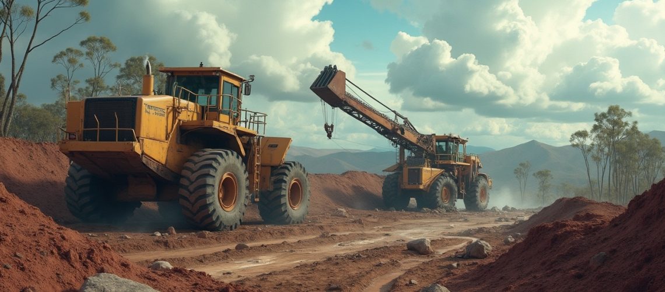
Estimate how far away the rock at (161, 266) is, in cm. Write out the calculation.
Endpoints: (149, 266), (173, 266)
True size ~ 35.9 cm
Size in pixels = 173 - 149 = 24 px
Focal length ~ 580 px
Distance from the camera = focal length * true size / size in pixels = 580 * 35.9 / 24 = 867.6 cm
